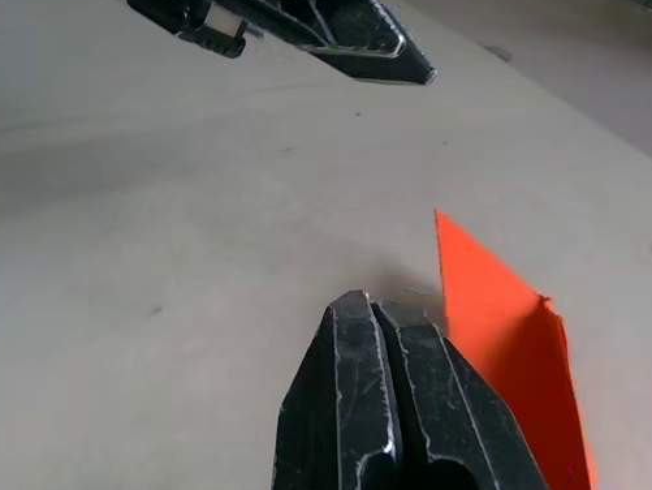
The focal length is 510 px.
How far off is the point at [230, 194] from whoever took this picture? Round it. About 24 cm from the camera.
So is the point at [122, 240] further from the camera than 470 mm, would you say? No.
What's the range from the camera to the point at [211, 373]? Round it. I'd say 17 cm.
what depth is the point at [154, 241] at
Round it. It's roughly 22 cm from the lens.
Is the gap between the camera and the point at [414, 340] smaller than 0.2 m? Yes.
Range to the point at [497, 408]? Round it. Maybe 6 cm.
